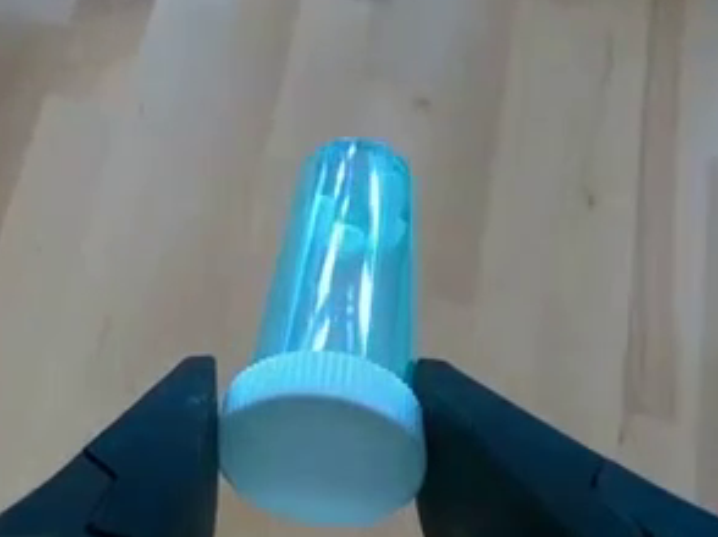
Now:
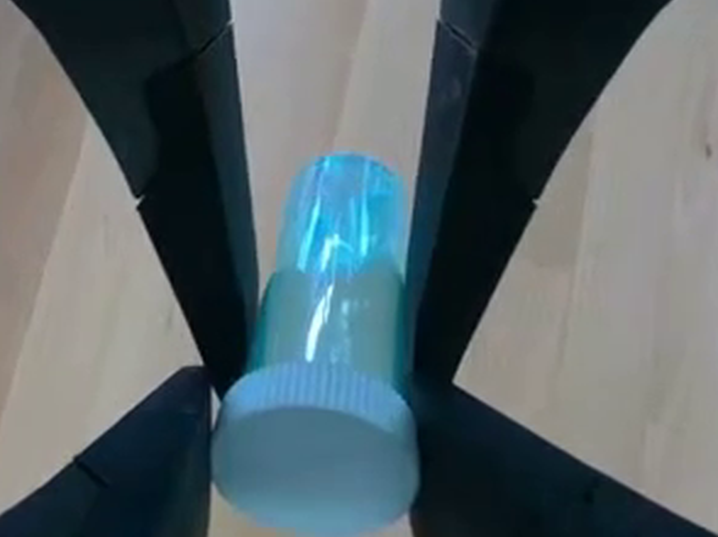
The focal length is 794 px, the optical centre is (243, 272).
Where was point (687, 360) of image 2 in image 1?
[573, 388]
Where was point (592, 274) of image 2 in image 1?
[489, 310]
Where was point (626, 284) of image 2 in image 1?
[519, 319]
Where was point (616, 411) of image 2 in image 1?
hidden
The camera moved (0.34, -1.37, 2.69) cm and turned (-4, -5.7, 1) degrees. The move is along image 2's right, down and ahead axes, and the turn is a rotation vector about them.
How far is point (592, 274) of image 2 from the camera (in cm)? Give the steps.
Same point in image 1: (489, 310)
Lens distortion: small
Without the rotation = (489, 310) rotated by (4, 5.7, -1) degrees = (579, 250)
Parallax in y = 250 - 274 = -24 px
Pixels from centre = 250 - 272 = -22 px
Depth = (focal length * move down - pixels from centre * move ahead) / parallax = (794 * (-1.37) - (-22) * 2.69) / (-24) = (-1087.78 - (-59.18)) / (-24) = -1028.6 / (-24) = 42.9 cm
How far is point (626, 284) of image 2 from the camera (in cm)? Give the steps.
Same point in image 1: (519, 319)
Lens distortion: small
Without the rotation = (519, 319) rotated by (4, 5.7, -1) degrees = (611, 259)
Parallax in y = 259 - 284 = -25 px
Pixels from centre = 259 - 272 = -13 px
Depth = (focal length * move down - pixels from centre * move ahead) / parallax = (794 * (-1.37) - (-13) * 2.69) / (-25) = (-1087.78 - (-34.97)) / (-25) = -1052.81 / (-25) = 42.1 cm
